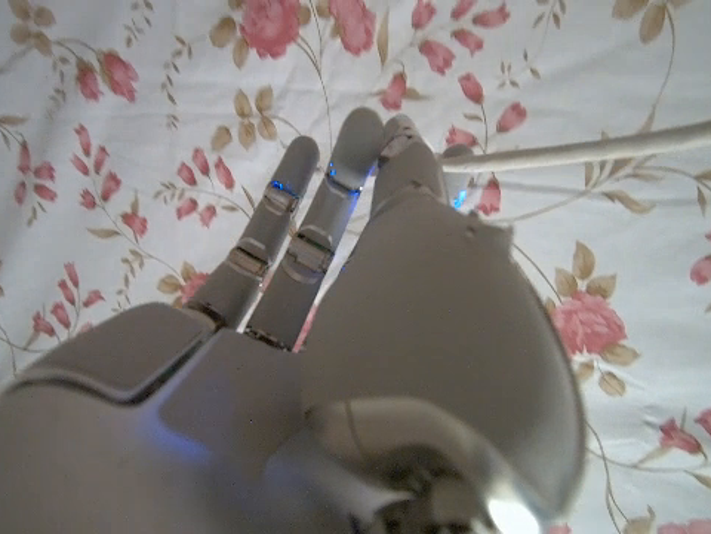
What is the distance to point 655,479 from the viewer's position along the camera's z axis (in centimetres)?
28.4

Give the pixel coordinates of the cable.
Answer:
(621, 144)

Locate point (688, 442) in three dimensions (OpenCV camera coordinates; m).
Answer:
(0.264, 0.130, 0.281)

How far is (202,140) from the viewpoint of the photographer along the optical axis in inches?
11.09

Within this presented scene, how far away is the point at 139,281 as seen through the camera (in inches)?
12.07

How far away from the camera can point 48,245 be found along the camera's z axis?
0.31 metres

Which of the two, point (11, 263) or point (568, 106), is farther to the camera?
point (11, 263)

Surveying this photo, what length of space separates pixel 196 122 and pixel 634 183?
13.74 inches

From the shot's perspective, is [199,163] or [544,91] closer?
[544,91]

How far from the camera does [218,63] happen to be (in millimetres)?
270

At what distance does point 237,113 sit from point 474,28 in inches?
7.60

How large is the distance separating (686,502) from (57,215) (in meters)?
0.60

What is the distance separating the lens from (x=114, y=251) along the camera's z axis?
11.96 inches

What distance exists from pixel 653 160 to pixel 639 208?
32 mm

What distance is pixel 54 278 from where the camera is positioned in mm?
313

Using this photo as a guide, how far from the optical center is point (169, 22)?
0.27 metres

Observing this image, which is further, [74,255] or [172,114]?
[74,255]

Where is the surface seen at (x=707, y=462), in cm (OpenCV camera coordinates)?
(27.8, 14.4, 28.1)
